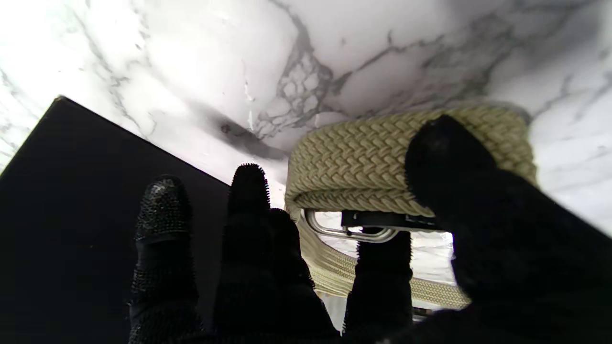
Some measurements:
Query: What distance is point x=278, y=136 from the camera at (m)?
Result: 0.135 m
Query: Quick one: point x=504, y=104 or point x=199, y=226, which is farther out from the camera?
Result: point x=199, y=226
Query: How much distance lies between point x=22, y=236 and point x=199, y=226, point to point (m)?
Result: 0.087 m
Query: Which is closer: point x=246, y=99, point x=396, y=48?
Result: point x=396, y=48
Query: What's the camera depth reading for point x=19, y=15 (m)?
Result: 0.094 m
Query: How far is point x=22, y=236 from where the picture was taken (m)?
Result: 0.117 m
